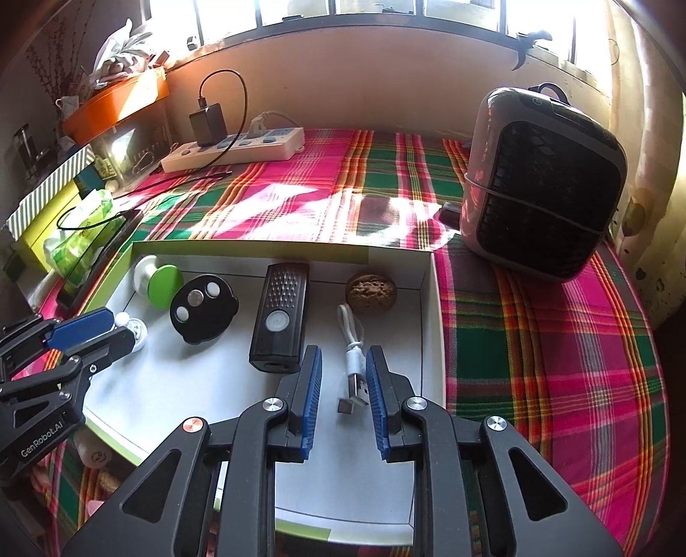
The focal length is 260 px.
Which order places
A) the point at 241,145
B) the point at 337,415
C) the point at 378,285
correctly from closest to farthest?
the point at 337,415
the point at 378,285
the point at 241,145

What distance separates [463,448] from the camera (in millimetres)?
62

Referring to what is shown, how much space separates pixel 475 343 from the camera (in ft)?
0.479

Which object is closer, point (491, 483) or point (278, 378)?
point (491, 483)

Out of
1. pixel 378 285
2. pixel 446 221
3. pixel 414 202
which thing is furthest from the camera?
pixel 414 202

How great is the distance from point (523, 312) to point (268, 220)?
0.737 feet

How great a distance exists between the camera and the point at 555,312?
6.02 inches

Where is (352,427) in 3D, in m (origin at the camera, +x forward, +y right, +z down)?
(0.120, 0.006, 0.071)

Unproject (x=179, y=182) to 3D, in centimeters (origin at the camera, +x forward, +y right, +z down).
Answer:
(32.5, -24.7, -16.1)

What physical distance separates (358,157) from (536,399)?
32.5cm

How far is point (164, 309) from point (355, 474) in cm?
17.4

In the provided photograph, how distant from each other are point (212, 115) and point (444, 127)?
0.378m

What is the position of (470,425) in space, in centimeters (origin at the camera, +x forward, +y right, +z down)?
(6.8, 4.1, 4.3)

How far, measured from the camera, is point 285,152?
31.3cm

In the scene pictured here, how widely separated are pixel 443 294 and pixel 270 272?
0.115 meters

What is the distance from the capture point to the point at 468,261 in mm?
188

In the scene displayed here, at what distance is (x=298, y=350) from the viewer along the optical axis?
0.129 meters

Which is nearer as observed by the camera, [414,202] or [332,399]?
[332,399]

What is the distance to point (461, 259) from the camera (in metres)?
0.190

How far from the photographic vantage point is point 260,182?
0.280 metres

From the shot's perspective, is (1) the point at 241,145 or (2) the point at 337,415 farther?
(1) the point at 241,145

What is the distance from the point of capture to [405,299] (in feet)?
0.546

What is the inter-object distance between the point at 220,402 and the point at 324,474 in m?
0.071
